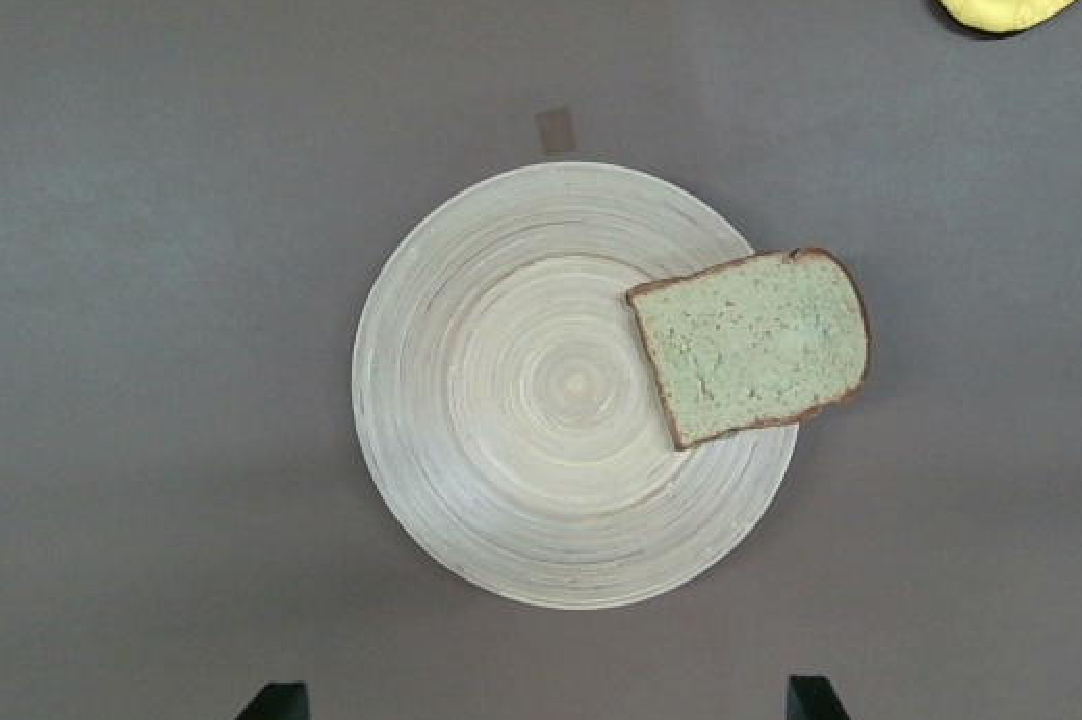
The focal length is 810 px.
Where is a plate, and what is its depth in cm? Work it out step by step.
Pixel: (510, 427)
Opposite edges: (513, 172), (620, 604)
Size in the image = √((620 - 513)² + (604 - 172)²) = 445 px
Real size ≈ 30.2 cm
Depth = focal length · real size / size in the image = 810 · 30.2 / 445 = 55.0 cm
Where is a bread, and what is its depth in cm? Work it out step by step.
Pixel: (756, 340)
Opposite edges: (654, 370), (865, 315)
Size in the image = √((865 - 654)² + (370 - 315)²) = 218 px
Real size ≈ 14.0 cm
Depth = focal length · real size / size in the image = 810 · 14.0 / 218 = 52.0 cm
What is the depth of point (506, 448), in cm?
57.4
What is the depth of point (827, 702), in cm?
13.6
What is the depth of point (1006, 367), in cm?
56.8
